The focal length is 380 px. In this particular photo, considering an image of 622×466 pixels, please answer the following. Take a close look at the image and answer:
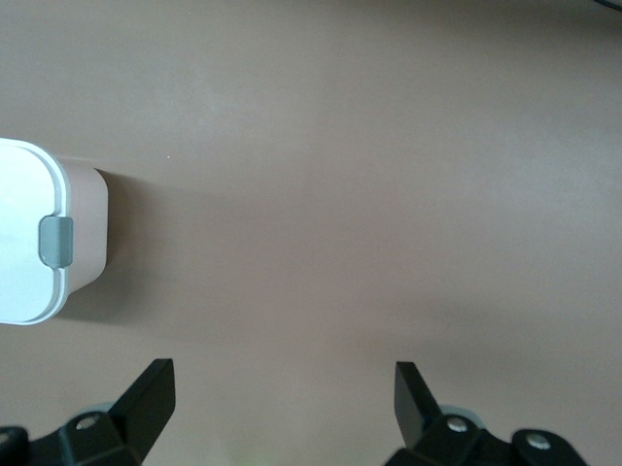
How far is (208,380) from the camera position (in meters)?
0.64

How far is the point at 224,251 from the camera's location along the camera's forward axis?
61.4cm

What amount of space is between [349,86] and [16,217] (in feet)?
1.58

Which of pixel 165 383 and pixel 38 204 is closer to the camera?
pixel 165 383

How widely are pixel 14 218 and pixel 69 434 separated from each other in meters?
0.47

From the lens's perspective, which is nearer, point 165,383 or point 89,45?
point 165,383

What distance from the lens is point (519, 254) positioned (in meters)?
0.59

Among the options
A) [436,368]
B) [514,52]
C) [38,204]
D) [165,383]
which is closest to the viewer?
[165,383]

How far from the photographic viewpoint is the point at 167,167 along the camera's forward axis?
0.60 m

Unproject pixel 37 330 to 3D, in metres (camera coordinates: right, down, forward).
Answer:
(-0.478, 0.167, 0.645)

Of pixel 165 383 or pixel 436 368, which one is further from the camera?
pixel 436 368

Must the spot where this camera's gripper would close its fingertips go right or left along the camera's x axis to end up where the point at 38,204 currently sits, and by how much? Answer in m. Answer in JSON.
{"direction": "left", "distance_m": 0.326}

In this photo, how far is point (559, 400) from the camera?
62.1 cm

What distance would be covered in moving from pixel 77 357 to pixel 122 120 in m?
0.41

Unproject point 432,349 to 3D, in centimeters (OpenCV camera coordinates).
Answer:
(19.8, 19.1, 62.0)

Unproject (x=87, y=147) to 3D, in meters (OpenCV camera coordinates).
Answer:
(-0.364, -0.141, 0.602)

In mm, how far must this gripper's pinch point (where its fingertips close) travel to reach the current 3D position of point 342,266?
449

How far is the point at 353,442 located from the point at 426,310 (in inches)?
10.43

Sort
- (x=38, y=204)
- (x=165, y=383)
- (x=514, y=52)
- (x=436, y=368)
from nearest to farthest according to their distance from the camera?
(x=165, y=383) < (x=38, y=204) < (x=514, y=52) < (x=436, y=368)

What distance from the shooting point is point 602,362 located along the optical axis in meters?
0.61

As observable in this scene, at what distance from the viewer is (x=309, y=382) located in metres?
0.64

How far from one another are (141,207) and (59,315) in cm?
24.2

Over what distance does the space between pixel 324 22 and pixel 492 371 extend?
0.62 meters

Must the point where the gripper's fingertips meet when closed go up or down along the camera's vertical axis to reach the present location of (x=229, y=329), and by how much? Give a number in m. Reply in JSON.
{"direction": "down", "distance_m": 0.100}

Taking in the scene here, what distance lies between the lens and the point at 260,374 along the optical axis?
63.8 cm

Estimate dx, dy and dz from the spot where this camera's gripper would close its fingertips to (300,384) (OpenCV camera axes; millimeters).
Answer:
(-11, 196, 473)

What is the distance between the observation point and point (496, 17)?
55.2cm
